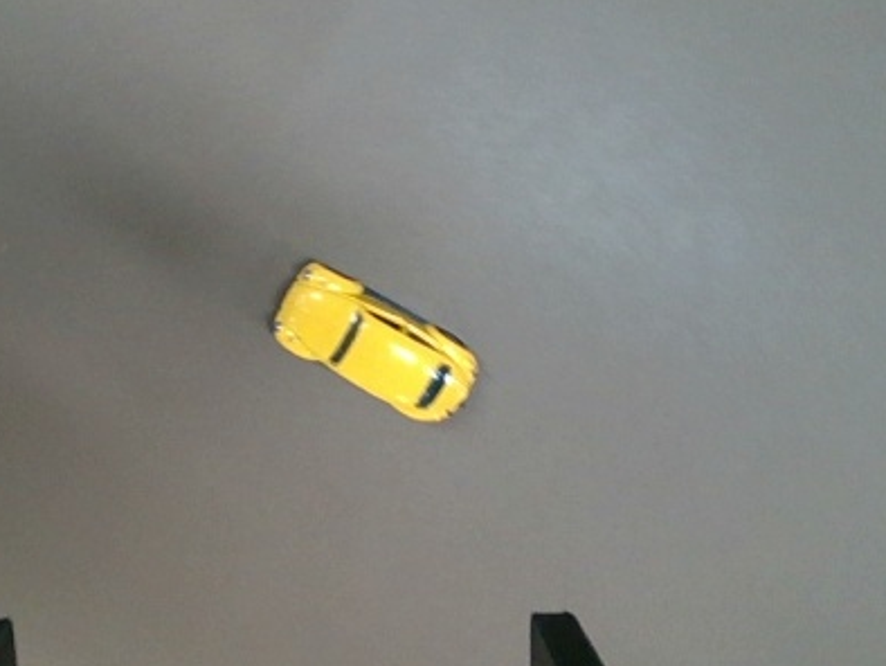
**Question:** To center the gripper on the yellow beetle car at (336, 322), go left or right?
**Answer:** Right.

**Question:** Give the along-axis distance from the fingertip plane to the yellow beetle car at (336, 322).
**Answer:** About 258 millimeters.

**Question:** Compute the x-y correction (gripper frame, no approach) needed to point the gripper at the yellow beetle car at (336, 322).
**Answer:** 14 millimeters to the right, 24 millimeters up.

